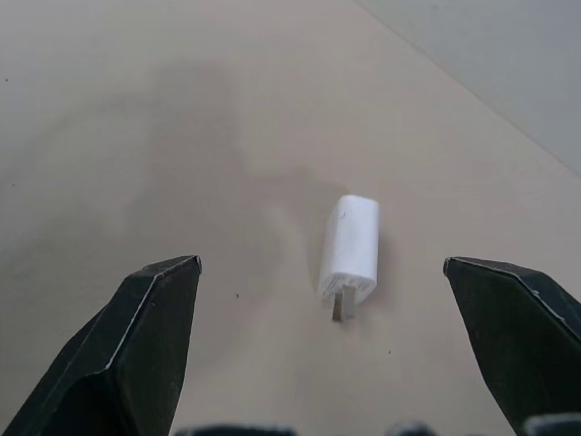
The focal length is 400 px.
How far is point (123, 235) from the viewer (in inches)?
8.59

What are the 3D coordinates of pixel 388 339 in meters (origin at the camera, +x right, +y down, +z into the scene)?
(0.052, 0.065, 0.212)

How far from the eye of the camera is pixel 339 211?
0.750 ft

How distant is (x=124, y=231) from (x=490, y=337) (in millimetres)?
191

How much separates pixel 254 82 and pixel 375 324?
19.7cm

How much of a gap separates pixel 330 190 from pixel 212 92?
0.363ft

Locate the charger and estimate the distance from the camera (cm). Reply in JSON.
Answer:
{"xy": [350, 246], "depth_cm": 21.2}

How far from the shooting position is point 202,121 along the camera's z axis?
27.3 cm

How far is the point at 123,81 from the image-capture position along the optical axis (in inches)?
10.76

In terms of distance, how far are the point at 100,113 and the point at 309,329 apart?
0.188 metres

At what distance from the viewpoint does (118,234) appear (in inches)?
8.59

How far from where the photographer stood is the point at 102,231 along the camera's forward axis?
21.7 centimetres

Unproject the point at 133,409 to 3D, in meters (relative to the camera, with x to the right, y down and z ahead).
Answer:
(-0.024, 0.030, 0.061)

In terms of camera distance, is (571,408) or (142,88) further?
(142,88)

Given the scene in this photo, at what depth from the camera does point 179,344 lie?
0.085 metres

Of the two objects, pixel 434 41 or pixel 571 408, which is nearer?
pixel 571 408

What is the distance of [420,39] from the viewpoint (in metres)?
0.394

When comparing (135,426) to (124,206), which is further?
(124,206)
